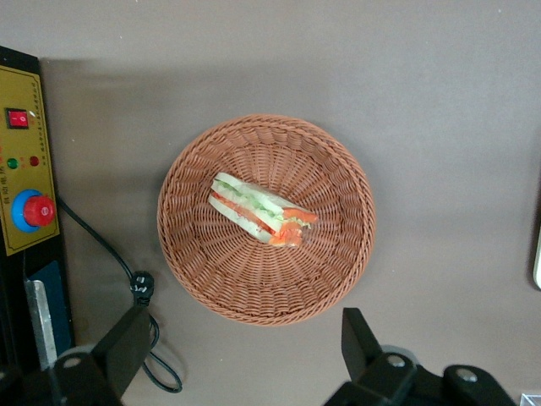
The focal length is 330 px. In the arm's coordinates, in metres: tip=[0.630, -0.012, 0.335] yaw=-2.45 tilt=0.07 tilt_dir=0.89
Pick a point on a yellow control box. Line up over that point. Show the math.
Yellow control box: at (25, 161)
Where the gripper would land: (273, 221)
Gap right in the image ≈ -0.327 m
Gap up in the image ≈ 0.066 m
Image right, in the arm's axes = (cos(yaw), sin(yaw)) = (cos(-2.45), sin(-2.45)) = (-0.770, -0.638)
Image up, in the arm's axes = (-sin(yaw), cos(yaw)) = (0.638, -0.770)
Move = gap right × image right + gap up × image up = -0.327 × (-0.770, -0.638) + 0.066 × (0.638, -0.770) = (0.294, 0.158) m
New position = tip + move = (0.630, -0.012) + (0.294, 0.158) = (0.924, 0.146) m
Length of the move = √(0.294² + 0.158²) = 0.334 m
Lined up before moving (within 0.02 m)? 0.334 ≥ 0.02, so no
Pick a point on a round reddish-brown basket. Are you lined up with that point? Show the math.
Round reddish-brown basket: at (173, 245)
Where the gripper would land: (273, 221)
Gap right in the image ≈ -0.146 m
Gap up in the image ≈ -0.054 m
Image right, in the arm's axes = (cos(yaw), sin(yaw)) = (cos(-2.45), sin(-2.45)) = (-0.770, -0.638)
Image up, in the arm's axes = (-sin(yaw), cos(yaw)) = (0.638, -0.770)
Move = gap right × image right + gap up × image up = -0.146 × (-0.770, -0.638) + (-0.054) × (0.638, -0.770) = (0.078, 0.135) m
New position = tip + move = (0.630, -0.012) + (0.078, 0.135) = (0.708, 0.123) m
Length of the move = √(0.078² + 0.135²) = 0.156 m
Lined up (within 0.02 m)? 0.156 ≥ 0.02, so no
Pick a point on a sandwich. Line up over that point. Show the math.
Sandwich: at (258, 212)
Where the gripper would land: (273, 221)
Gap right in the image ≈ -0.018 m
Gap up in the image ≈ 0.006 m
Image right, in the arm's axes = (cos(yaw), sin(yaw)) = (cos(-2.45), sin(-2.45)) = (-0.770, -0.638)
Image up, in the arm's axes = (-sin(yaw), cos(yaw)) = (0.638, -0.770)
Move = gap right × image right + gap up × image up = -0.018 × (-0.770, -0.638) + 0.006 × (0.638, -0.770) = (0.018, 0.007) m
New position = tip + move = (0.630, -0.012) + (0.018, 0.007) = (0.648, -0.005) m
Length of the move = √(0.018² + 0.007²) = 0.019 m
Lined up before moving (within 0.02 m)? 0.019 < 0.02, so yes
